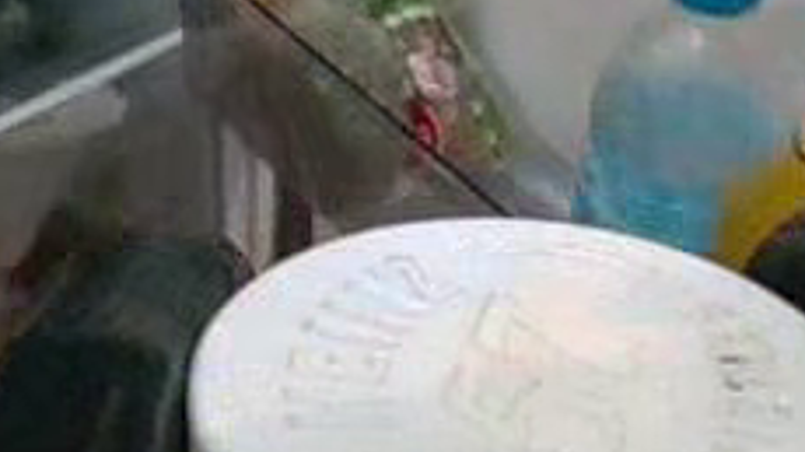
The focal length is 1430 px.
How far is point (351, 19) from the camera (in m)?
0.65
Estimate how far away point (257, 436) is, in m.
0.07
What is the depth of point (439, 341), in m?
0.08
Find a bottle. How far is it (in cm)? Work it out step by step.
Position in the image: (677, 117)
Edge pixels: (611, 62), (773, 109)
Size in pixels = sqrt((773 - 611)^2 + (109 - 62)^2) = 169 px
Actual size: about 5.4 cm
Depth = focal length * actual size / size in pixels = 1430 * 5.4 / 169 = 45.7 cm
